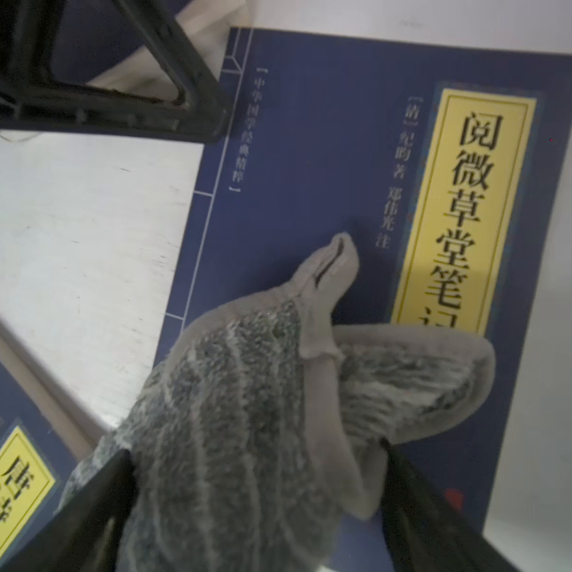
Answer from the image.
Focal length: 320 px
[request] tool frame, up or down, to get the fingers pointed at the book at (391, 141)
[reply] Up
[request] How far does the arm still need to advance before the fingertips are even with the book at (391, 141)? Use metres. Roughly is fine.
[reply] Approximately 0.07 m
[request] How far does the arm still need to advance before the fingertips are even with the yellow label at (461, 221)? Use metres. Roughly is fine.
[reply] Approximately 0.05 m
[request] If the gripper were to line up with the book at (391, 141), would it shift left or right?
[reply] Right
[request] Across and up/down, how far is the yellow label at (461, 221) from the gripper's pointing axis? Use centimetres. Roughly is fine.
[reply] Right by 8 cm / up by 5 cm
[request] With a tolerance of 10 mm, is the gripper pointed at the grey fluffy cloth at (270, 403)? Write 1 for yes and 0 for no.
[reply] 0
